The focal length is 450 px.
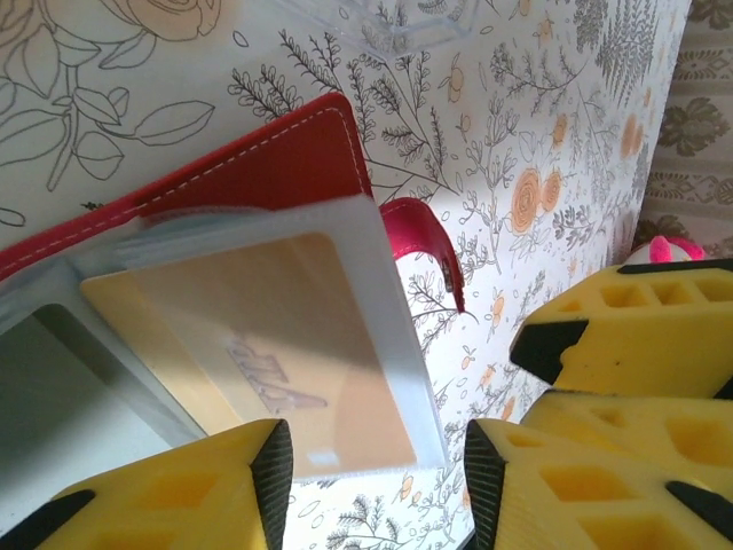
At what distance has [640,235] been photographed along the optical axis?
0.587 metres

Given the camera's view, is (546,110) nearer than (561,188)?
Yes

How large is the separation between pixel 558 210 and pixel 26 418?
312mm

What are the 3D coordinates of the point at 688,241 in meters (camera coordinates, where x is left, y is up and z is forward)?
(-0.401, 0.043, 0.555)

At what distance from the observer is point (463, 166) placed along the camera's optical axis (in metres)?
0.205

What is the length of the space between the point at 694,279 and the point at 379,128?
106mm

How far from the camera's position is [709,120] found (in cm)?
52.4

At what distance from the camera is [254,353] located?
0.102 metres

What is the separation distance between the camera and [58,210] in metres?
0.091

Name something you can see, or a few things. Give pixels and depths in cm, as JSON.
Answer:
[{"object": "tan credit card", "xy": [265, 345], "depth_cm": 10.0}]

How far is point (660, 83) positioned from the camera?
1.484 ft

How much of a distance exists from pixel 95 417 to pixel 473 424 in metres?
0.085

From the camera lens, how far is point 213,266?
0.088 meters

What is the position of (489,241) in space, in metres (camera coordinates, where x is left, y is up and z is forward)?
(-0.065, 0.019, 0.244)

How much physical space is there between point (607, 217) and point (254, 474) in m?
0.435

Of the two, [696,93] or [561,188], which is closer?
[561,188]

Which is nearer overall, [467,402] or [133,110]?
[133,110]

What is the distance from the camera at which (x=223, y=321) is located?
0.316ft
